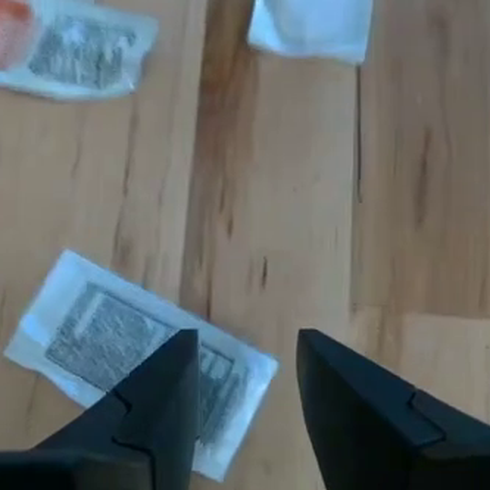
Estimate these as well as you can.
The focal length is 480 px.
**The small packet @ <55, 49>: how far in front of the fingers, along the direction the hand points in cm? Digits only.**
5.4

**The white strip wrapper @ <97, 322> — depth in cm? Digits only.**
12.2

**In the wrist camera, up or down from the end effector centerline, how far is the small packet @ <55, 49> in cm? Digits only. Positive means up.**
+6.6

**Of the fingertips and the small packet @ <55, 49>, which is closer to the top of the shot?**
the small packet @ <55, 49>

